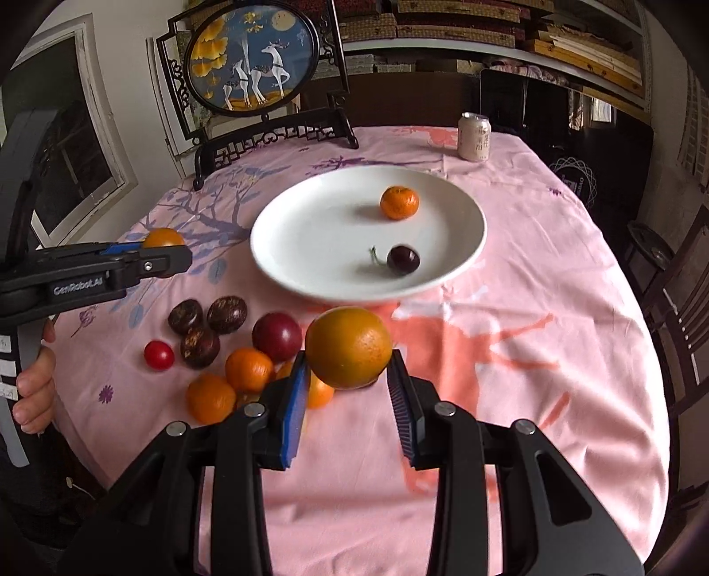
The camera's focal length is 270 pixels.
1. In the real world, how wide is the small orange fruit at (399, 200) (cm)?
4.5 centimeters.
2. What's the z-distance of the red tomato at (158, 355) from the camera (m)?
0.200 meters.
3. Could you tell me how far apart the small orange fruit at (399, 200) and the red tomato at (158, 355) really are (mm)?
294 millimeters.
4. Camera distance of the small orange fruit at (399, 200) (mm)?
290 millimeters.
